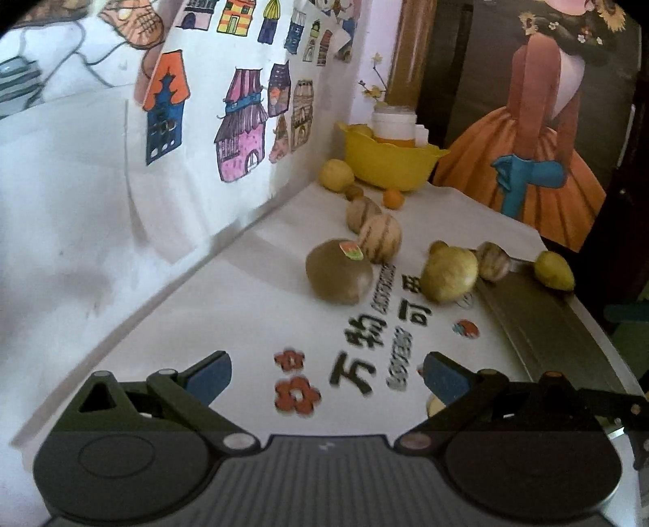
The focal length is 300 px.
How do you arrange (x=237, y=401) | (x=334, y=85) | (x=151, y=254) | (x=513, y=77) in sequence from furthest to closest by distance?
1. (x=513, y=77)
2. (x=334, y=85)
3. (x=151, y=254)
4. (x=237, y=401)

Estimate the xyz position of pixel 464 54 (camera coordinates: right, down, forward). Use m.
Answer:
(0.390, -0.641, 0.604)

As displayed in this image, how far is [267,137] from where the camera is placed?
0.296 metres

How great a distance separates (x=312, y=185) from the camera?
1.631 feet

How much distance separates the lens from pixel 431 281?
28.1 cm

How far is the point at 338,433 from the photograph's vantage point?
173mm

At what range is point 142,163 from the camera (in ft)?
0.544

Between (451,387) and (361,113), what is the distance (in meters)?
0.633

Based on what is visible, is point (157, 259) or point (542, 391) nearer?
point (542, 391)

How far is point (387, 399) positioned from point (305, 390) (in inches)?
2.31

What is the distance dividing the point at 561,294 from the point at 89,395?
507mm

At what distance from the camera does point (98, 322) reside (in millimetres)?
168

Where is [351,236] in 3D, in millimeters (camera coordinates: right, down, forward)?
(31, -57, 382)

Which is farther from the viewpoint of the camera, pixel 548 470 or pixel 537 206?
pixel 537 206

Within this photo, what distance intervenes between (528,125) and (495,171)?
0.624ft

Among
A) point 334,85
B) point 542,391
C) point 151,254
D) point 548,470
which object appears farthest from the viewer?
point 334,85

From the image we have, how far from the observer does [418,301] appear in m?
0.297

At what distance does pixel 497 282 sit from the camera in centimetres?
35.2

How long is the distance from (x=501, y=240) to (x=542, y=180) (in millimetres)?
489

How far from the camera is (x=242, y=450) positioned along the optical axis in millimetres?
55

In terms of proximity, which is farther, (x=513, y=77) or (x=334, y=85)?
(x=513, y=77)

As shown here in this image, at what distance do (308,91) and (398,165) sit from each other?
0.207 metres

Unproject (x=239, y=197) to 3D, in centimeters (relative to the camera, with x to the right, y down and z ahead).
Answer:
(-8.9, -8.5, 28.9)
